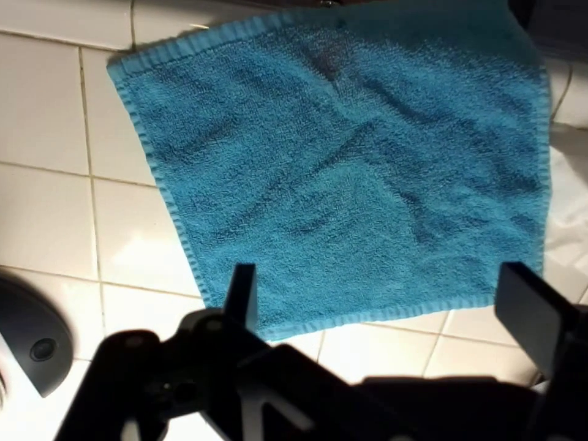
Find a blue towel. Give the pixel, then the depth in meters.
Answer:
(340, 177), 0.365 meters

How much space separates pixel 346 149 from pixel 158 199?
167 mm

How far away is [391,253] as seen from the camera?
1.288ft

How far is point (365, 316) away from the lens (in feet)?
1.374

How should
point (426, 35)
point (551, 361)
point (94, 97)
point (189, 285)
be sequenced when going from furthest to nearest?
1. point (189, 285)
2. point (94, 97)
3. point (426, 35)
4. point (551, 361)

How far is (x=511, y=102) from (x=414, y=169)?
0.082 meters

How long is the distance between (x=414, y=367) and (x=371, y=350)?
0.050m

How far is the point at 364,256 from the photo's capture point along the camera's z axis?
0.396 metres

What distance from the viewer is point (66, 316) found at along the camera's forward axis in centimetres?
46.4

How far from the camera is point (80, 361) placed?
19.49 inches

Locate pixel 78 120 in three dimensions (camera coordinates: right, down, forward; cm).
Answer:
(-17.2, -8.0, 36.1)

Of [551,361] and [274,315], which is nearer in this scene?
[551,361]

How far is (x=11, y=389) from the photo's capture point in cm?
44.7

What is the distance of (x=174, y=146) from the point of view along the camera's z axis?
36.2 cm

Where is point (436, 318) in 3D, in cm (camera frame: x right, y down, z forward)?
(13.6, 9.4, 43.0)

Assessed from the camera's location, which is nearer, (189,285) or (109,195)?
(109,195)

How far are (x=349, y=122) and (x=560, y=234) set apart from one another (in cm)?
19.5

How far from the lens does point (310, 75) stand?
1.069 ft
